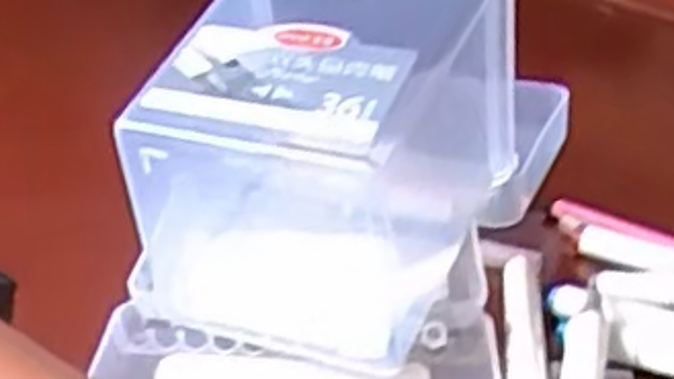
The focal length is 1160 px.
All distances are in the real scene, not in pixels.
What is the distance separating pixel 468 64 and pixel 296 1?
0.265ft

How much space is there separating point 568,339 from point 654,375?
34 mm

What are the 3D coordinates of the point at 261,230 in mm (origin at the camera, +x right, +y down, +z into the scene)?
(-37, 20, 559)

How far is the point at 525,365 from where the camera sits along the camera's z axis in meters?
0.458

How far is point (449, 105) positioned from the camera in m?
0.531

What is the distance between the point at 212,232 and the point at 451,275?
0.114 meters

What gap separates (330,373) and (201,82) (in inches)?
4.94

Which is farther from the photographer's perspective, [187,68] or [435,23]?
[435,23]

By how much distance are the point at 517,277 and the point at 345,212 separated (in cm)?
8.9

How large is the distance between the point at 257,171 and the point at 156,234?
0.056m

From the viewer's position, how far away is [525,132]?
0.598 meters

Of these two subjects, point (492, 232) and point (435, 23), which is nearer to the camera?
point (435, 23)

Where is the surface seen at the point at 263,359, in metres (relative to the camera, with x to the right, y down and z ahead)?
(-0.030, 0.069, 0.475)

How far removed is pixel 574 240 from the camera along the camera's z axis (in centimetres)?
57.5

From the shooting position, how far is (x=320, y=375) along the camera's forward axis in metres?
0.466

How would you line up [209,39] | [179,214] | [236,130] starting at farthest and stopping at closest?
1. [179,214]
2. [209,39]
3. [236,130]

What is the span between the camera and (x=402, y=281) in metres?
0.519

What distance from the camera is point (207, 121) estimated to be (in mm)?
415

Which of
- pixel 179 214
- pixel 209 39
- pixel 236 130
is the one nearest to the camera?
pixel 236 130

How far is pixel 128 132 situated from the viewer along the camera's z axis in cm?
41.8

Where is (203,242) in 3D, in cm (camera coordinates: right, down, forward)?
(-6.2, 2.5, 54.3)

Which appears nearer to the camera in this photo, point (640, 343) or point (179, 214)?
point (640, 343)

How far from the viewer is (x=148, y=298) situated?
51.2 centimetres
